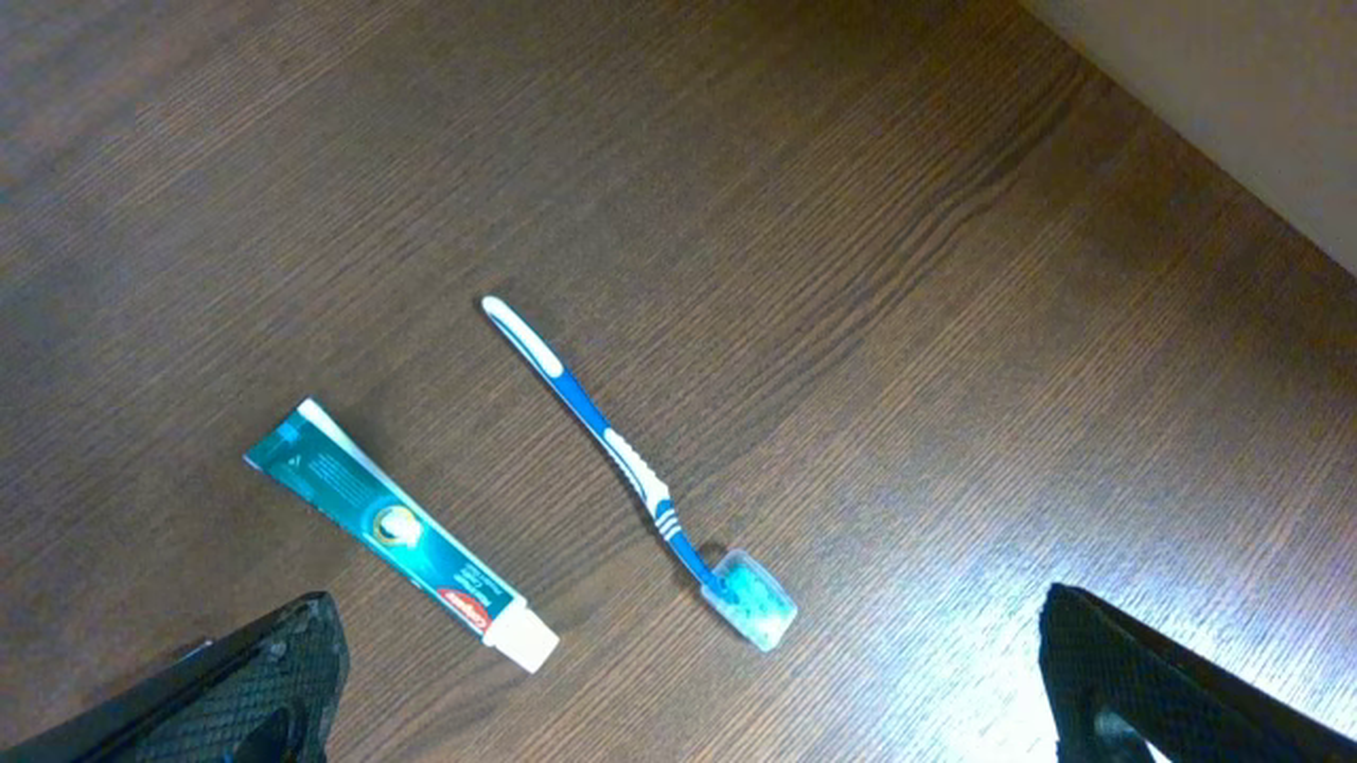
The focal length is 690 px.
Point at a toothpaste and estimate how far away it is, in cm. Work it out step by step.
Position in the image: (308, 454)
Edges: (277, 428), (535, 670)
Size in the image = sqrt((535 - 277)^2 + (670 - 428)^2) = 354 px
Actual size: about 14.4 cm
Distance = focal length * actual size / size in the image = 690 * 14.4 / 354 = 28.1 cm
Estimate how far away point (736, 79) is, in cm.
34.9
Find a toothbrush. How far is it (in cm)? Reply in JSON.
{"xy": [743, 592], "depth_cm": 27.1}
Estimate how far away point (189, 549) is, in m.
0.28
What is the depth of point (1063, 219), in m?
0.34
